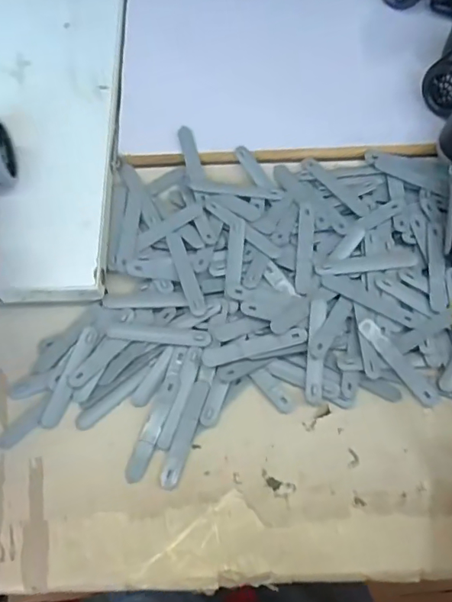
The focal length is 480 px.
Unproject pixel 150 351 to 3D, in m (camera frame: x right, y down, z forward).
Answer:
(-0.070, 0.047, 0.441)

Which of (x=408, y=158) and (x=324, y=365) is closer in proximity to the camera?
(x=324, y=365)

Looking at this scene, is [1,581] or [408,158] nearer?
[1,581]

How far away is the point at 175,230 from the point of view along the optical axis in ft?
1.585

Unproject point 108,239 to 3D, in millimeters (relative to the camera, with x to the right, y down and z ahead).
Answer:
(-114, -58, 478)

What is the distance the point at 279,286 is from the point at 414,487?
8.38 inches

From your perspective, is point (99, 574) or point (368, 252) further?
point (368, 252)

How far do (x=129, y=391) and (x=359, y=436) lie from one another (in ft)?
0.679

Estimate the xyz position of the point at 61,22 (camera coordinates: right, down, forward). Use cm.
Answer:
(-18.8, -31.5, 58.7)

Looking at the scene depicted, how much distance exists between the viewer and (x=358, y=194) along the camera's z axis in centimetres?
49.7

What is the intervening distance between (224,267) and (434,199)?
0.223 m

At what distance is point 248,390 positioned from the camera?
16.85 inches

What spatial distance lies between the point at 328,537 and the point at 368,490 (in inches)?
2.03

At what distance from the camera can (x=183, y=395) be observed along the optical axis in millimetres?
424

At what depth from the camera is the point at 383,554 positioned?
1.201 ft

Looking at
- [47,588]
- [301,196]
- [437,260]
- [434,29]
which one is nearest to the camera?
[47,588]

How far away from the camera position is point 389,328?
441 millimetres

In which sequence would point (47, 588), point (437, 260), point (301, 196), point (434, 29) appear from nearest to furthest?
point (47, 588)
point (437, 260)
point (301, 196)
point (434, 29)

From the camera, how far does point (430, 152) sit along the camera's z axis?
1.688 ft

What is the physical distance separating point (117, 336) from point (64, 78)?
11.86 inches

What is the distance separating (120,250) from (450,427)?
343 millimetres

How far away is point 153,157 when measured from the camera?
20.79 inches

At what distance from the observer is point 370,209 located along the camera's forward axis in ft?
1.591
